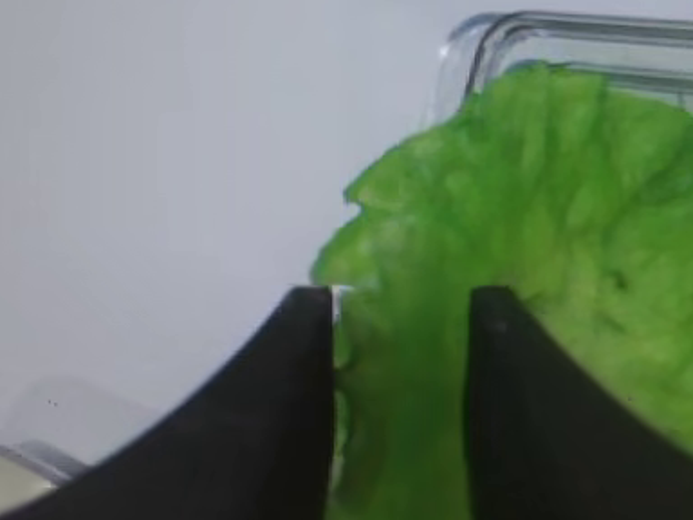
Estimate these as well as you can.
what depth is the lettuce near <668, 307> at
About 16.7 centimetres from the camera.

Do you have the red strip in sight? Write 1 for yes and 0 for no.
0

